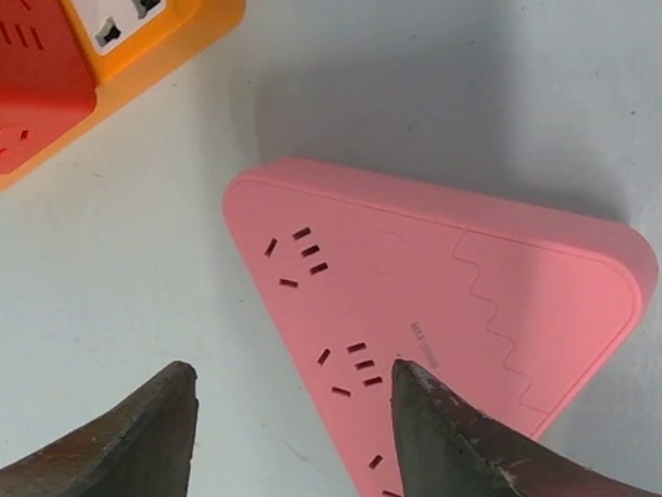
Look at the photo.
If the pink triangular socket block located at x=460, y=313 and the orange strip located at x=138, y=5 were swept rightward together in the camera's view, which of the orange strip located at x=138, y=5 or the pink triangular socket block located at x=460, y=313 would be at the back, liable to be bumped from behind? the orange strip
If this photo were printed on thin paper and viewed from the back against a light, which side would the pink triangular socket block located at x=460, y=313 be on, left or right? left
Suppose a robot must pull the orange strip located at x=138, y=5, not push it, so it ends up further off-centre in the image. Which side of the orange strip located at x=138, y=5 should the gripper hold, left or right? left
